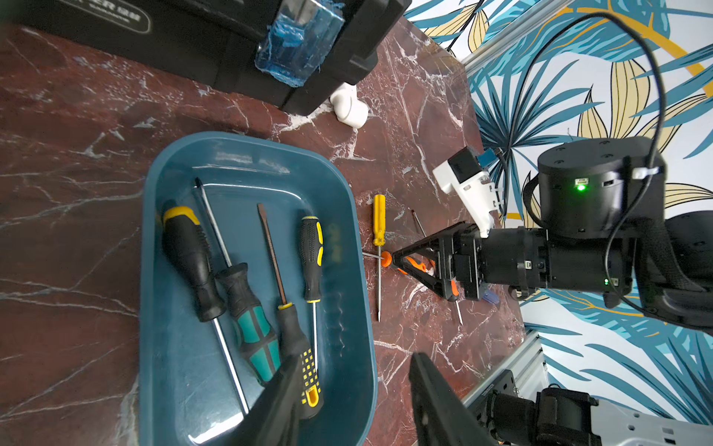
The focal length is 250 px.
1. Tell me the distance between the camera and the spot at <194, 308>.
Looks like 7.9in.
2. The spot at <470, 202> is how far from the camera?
Its depth is about 10.6in.
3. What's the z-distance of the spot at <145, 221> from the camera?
Roughly 5.7in from the viewpoint.
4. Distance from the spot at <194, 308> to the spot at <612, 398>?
Around 32.8in, point to point.
